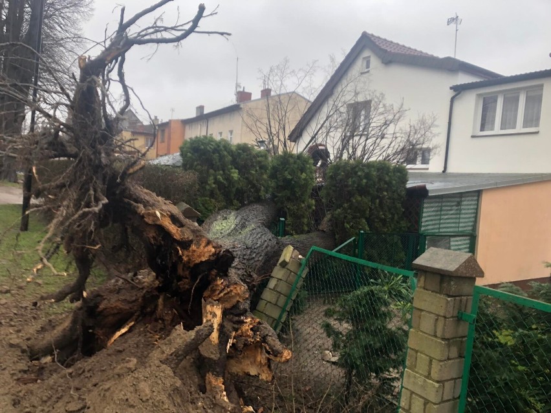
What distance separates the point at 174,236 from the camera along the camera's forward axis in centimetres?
391

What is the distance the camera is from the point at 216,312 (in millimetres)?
3922

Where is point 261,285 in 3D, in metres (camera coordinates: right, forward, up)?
(-0.20, 5.95, -1.12)

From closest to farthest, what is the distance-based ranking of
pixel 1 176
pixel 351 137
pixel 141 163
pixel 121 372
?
pixel 121 372 < pixel 141 163 < pixel 1 176 < pixel 351 137

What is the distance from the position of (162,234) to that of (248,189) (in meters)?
4.65

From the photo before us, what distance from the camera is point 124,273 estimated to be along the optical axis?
4.31 m

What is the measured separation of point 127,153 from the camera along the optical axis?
3.82m

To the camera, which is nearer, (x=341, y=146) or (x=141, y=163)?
(x=141, y=163)

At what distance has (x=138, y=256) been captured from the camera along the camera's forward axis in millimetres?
4668

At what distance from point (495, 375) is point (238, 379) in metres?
2.35

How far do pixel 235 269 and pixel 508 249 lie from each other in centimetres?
717

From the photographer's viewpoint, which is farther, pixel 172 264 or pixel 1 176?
pixel 1 176

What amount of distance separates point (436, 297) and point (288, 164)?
5.67m

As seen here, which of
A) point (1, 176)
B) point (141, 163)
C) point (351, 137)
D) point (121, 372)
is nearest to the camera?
point (121, 372)

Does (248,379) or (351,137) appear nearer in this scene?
(248,379)

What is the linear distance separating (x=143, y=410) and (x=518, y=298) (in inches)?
98.9

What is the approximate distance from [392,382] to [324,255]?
7.05ft

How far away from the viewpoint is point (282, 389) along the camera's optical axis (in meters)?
4.22

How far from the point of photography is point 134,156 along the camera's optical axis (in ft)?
12.5

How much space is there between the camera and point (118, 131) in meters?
3.83

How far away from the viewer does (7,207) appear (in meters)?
11.1

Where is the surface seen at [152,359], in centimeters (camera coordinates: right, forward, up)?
(-98, 331, -121)

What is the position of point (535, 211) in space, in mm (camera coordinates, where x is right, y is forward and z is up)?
(6007, 9680, -105)
